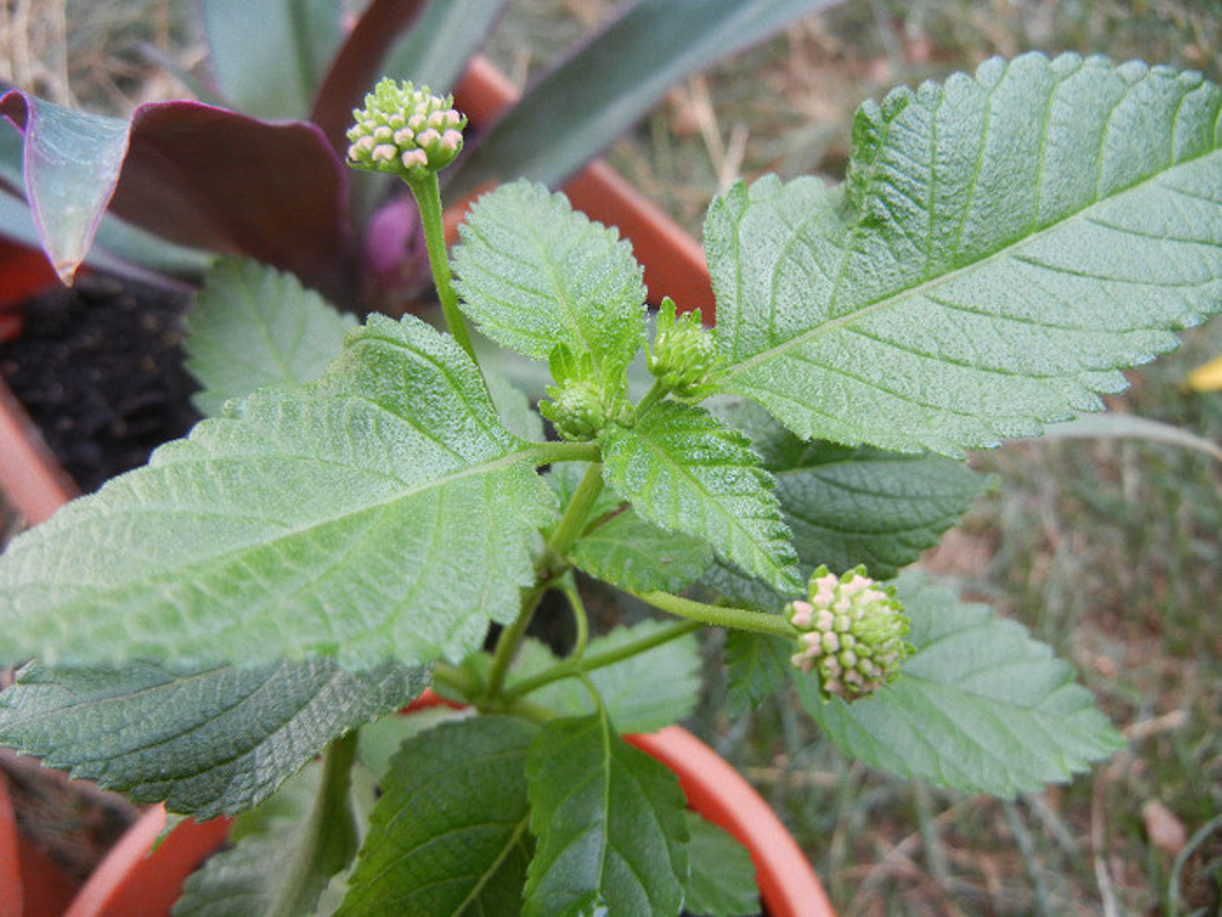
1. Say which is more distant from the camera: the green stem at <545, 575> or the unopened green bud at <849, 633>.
The green stem
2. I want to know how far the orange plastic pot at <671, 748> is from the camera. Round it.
11 inches
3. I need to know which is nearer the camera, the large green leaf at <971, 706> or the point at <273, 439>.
The point at <273, 439>
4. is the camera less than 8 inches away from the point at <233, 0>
No
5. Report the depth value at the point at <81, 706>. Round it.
8 inches
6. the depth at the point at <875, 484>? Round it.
9 inches
